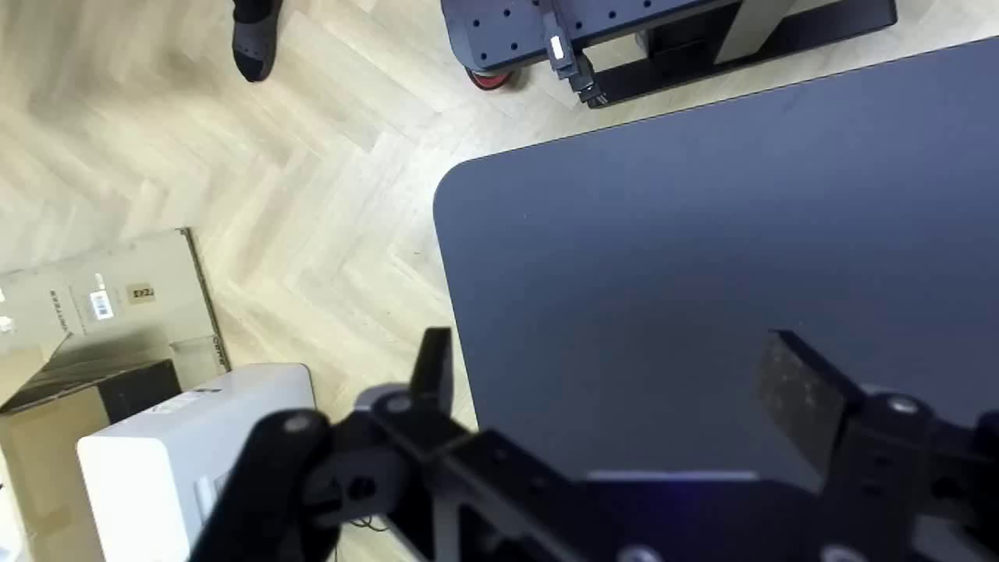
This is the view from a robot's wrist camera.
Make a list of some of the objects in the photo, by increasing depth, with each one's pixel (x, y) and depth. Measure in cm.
black metal stand: [686, 50]; 112.4 cm
white plastic box: [153, 478]; 114.3 cm
brown cardboard box: [67, 326]; 174.3 cm

